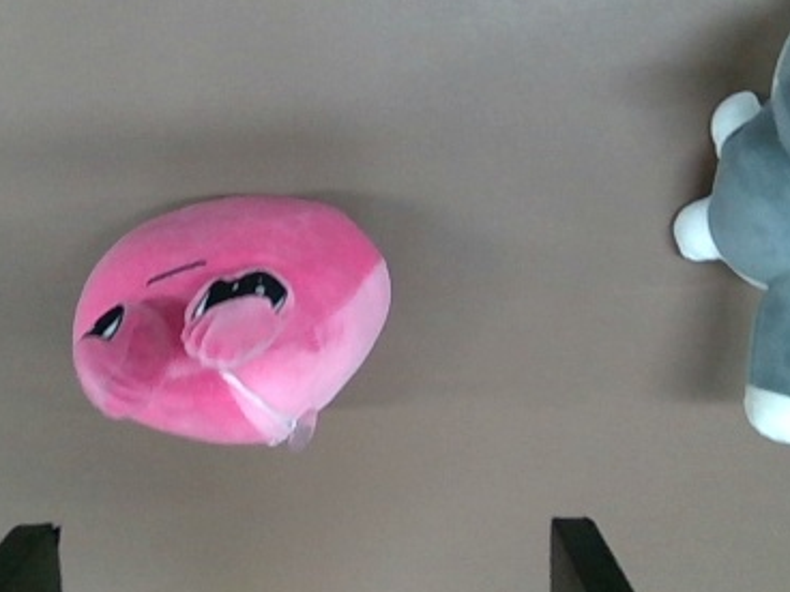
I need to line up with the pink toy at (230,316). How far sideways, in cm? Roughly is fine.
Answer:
Left by 5 centimetres.
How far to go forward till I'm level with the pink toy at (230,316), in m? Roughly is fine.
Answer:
0.22 metres.
